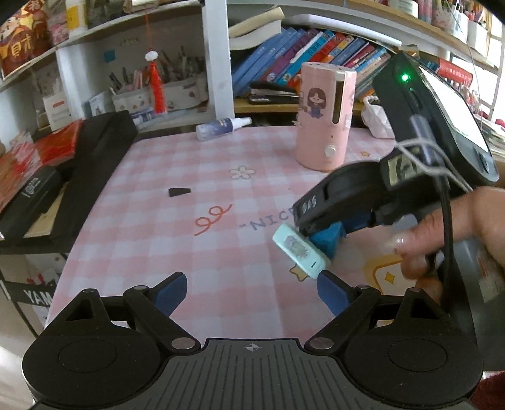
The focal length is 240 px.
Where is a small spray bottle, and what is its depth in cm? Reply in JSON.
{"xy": [220, 127], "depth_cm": 44.2}
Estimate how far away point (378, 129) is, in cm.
44.5
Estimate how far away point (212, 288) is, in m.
0.22
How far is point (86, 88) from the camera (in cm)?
48.5
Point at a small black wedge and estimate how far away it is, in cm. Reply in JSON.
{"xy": [179, 191], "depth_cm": 32.5}
